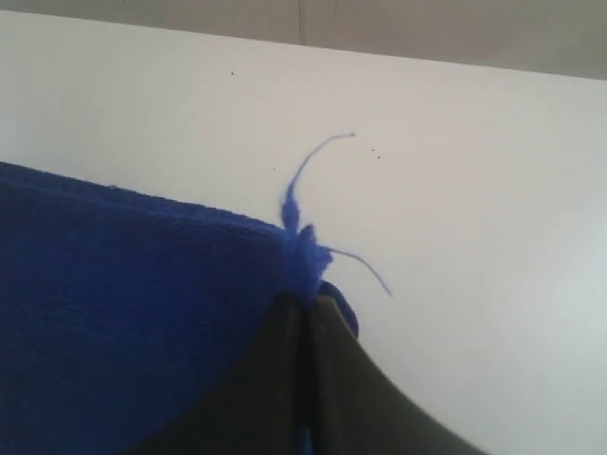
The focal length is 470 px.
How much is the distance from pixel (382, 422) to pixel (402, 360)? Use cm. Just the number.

15.6

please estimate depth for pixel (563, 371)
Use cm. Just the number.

20.8

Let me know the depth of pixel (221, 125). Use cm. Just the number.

30.1

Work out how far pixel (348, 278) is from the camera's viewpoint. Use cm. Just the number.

23.8

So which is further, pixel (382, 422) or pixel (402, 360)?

pixel (402, 360)

